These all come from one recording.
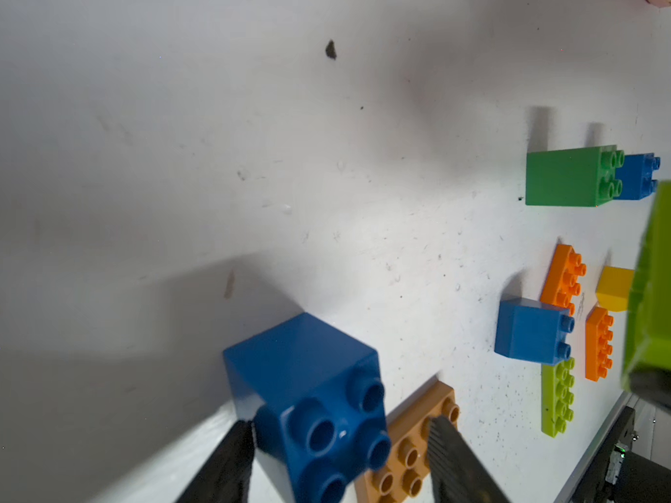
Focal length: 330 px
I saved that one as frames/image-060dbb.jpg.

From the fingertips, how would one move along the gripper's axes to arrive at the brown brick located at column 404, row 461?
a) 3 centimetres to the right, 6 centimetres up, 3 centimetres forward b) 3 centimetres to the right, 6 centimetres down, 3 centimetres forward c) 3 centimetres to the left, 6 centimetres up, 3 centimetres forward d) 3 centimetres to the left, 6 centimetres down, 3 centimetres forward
b)
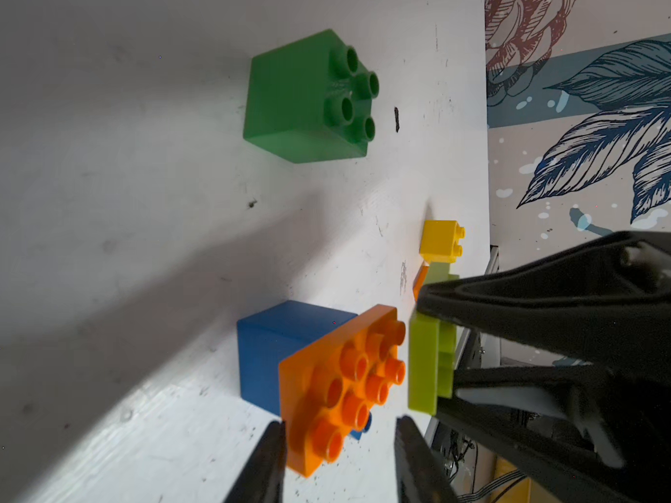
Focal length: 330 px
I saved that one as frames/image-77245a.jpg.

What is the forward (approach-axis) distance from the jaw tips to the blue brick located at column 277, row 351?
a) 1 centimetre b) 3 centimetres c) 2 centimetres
b)
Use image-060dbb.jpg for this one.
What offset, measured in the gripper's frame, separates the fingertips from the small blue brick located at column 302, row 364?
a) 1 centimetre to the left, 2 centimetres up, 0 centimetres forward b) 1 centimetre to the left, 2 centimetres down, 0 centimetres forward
a)
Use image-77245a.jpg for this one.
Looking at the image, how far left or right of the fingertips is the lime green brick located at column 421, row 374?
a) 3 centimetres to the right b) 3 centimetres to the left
a)
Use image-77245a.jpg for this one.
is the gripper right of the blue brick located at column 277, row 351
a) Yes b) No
a)
